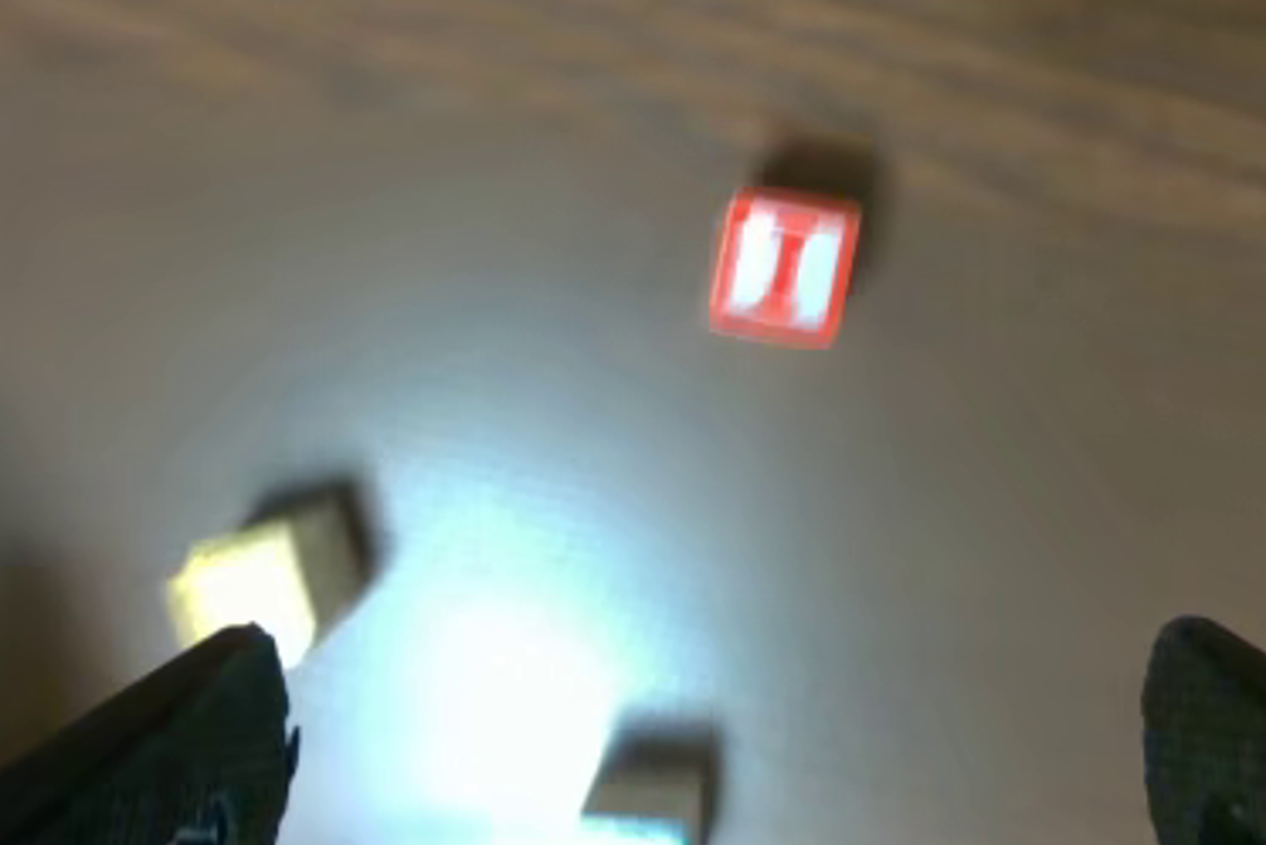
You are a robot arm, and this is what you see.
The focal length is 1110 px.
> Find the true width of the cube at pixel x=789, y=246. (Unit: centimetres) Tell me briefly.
Looks like 3.1 centimetres.
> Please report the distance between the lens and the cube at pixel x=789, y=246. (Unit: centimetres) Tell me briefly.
About 25.5 centimetres from the camera.
